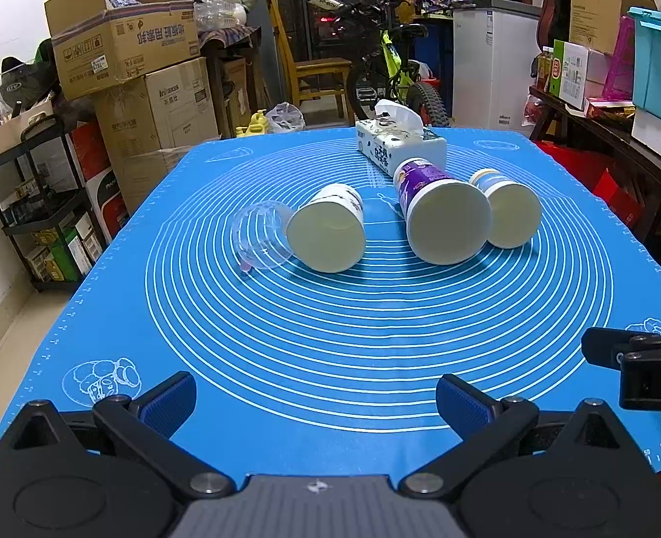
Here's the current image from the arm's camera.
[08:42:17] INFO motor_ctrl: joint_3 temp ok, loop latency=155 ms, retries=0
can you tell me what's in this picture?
a black robot gripper faces a table with a blue mat, some cups lying on their sides and a tissue box, in a cluttered room with cardboard boxes and a bike behind.
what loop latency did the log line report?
155 ms
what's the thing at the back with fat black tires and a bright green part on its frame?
it's a bicycle.
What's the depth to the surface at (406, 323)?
0.278 metres
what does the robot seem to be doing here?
probably getting ready to pick up or sort the cups
